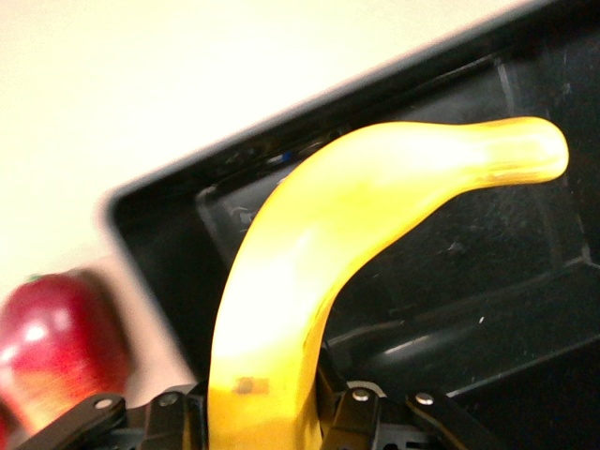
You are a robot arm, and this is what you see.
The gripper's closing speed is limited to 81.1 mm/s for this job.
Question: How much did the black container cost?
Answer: Can't tell from the photo

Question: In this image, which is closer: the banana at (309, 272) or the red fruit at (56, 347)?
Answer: banana

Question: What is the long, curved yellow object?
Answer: A banana, possibly a toy one

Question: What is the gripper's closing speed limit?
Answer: 81.1 mm/s

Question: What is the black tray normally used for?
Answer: It is normally used for holding or carrying things.

